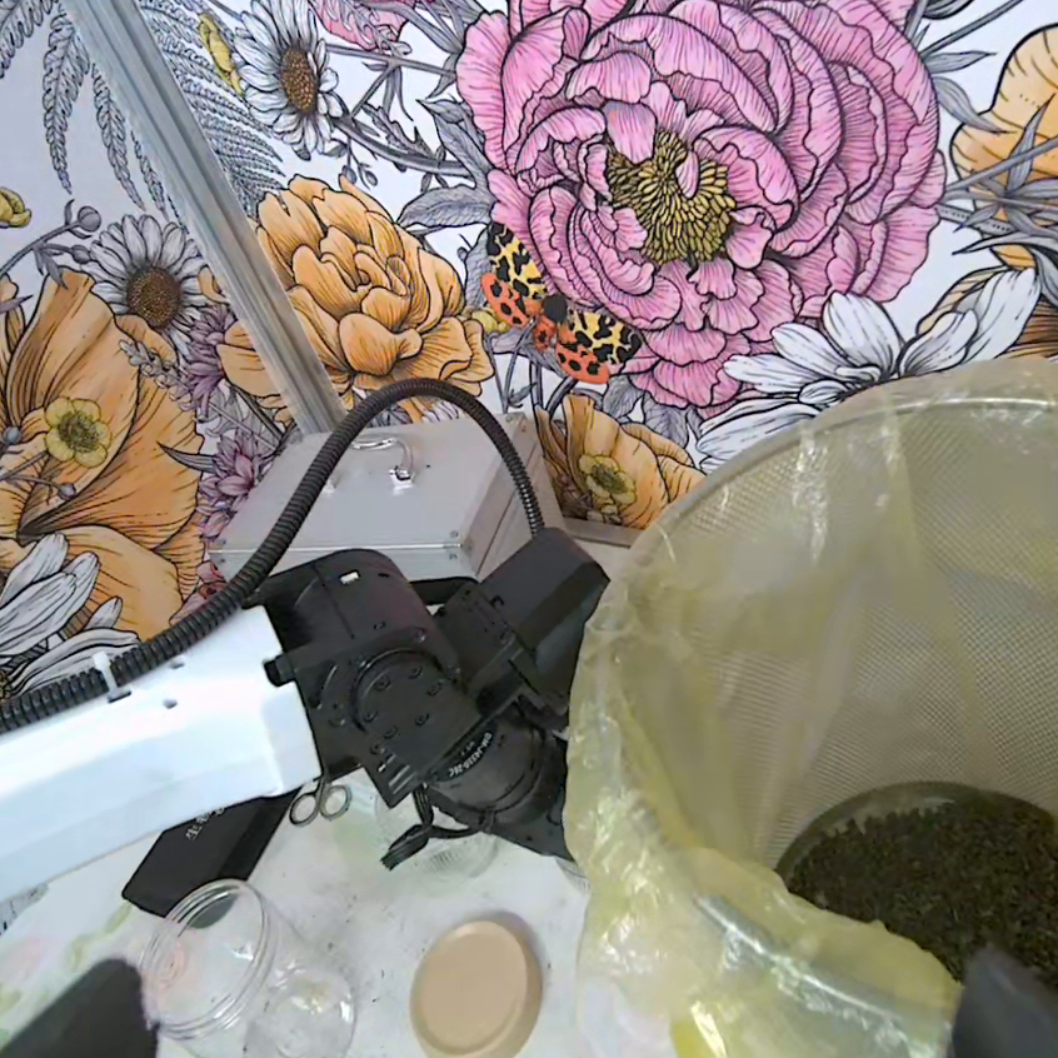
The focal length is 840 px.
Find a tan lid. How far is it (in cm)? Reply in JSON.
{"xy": [483, 982], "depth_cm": 52.9}
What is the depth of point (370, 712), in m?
0.334
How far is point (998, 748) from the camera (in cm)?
50.6
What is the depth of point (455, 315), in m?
0.782
